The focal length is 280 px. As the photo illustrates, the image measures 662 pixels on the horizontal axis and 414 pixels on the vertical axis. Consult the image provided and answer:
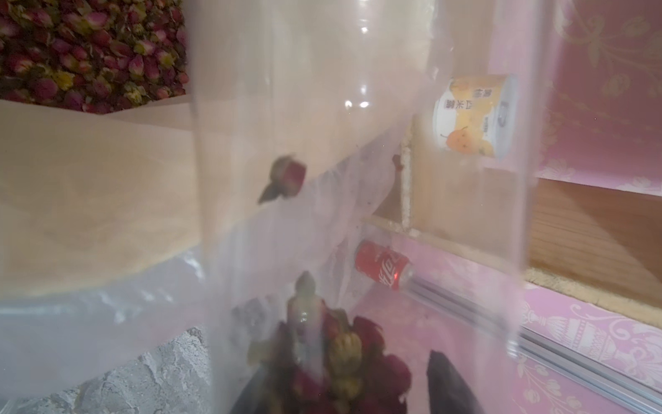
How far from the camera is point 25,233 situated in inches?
2.66

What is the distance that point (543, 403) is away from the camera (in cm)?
45.9

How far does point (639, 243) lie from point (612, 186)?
17.8 centimetres

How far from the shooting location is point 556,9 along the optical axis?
0.31 m

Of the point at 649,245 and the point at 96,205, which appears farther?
the point at 649,245

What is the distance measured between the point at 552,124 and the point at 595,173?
3.31 inches

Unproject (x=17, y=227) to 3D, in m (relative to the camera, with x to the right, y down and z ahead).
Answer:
(-0.069, 0.004, 0.068)

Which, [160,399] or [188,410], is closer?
[160,399]

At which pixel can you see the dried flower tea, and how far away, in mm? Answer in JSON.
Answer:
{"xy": [67, 38], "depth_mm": 221}

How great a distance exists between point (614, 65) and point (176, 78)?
46.9cm

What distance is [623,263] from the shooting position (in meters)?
0.20

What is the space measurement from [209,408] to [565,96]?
0.63 meters

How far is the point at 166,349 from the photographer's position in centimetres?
36.0

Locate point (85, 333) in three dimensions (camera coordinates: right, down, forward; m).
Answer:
(-0.057, 0.028, 0.070)

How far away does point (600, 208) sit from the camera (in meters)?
0.27

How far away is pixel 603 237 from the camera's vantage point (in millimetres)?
231

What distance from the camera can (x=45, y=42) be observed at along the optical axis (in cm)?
21.5

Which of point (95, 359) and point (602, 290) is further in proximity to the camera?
point (602, 290)
